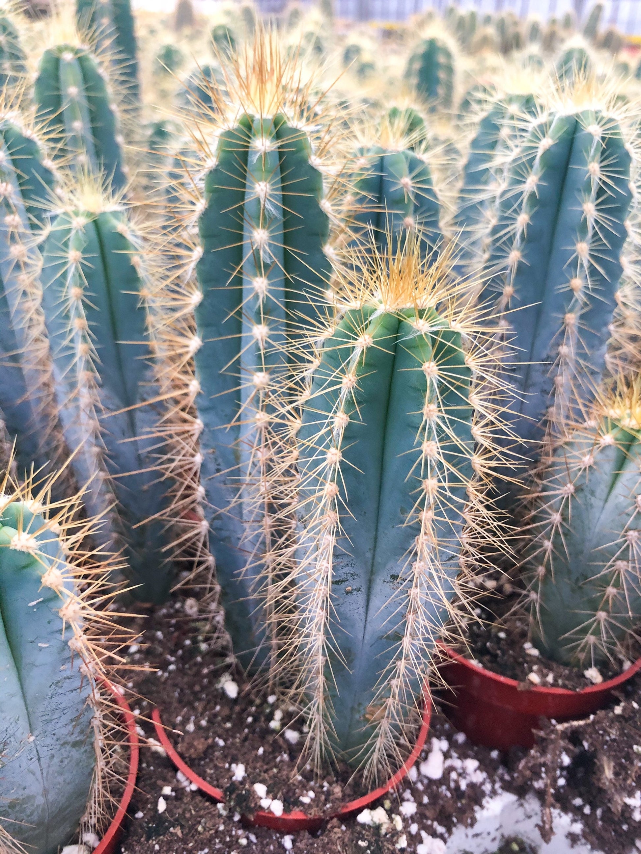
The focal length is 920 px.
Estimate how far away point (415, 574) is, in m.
0.261
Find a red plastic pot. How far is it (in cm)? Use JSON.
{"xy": [297, 815], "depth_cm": 29.0}
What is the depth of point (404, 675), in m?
0.281
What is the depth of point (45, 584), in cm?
24.4
